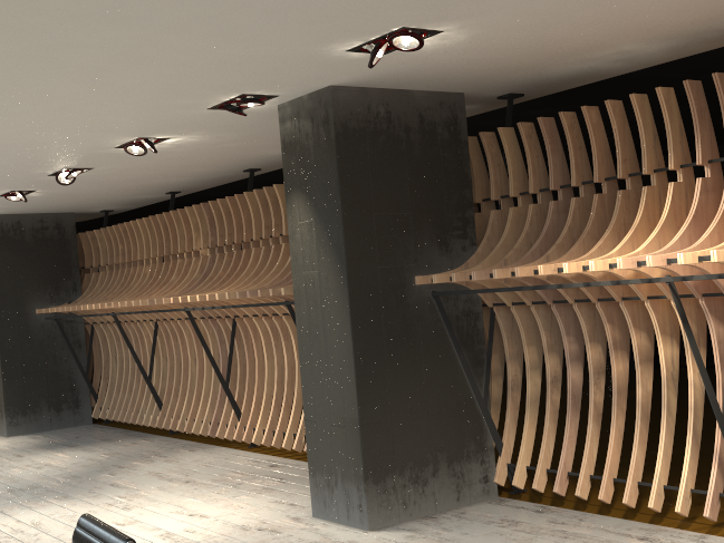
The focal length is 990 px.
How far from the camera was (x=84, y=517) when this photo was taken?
318cm

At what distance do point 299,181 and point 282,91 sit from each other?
1.98 ft

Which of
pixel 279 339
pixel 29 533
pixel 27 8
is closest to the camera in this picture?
pixel 27 8

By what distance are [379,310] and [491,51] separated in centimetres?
173

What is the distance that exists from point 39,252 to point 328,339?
7376 mm

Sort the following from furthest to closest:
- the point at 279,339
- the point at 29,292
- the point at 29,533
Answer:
the point at 29,292
the point at 279,339
the point at 29,533

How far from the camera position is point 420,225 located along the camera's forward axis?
21.3ft

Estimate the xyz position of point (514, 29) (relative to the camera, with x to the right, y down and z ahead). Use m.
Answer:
(0.79, -1.25, 5.14)

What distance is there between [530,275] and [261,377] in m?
4.52

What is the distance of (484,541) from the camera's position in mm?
5676

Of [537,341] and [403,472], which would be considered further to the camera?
[537,341]

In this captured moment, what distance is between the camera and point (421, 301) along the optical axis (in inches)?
255

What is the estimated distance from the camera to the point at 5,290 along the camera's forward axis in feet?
40.2

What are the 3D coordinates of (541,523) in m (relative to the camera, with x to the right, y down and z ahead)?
(1.08, 1.52, 5.97)

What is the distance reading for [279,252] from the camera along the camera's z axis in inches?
364

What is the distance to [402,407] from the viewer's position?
6322mm

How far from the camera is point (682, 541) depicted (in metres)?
5.37

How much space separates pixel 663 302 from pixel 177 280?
606cm

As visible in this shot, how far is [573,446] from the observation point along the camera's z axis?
6.41m

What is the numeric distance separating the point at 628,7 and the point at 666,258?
1.26m

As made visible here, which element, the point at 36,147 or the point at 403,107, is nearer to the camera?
the point at 403,107

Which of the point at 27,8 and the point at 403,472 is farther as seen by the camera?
the point at 403,472

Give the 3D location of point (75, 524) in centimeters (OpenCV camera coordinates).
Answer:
(-204, 180, 695)
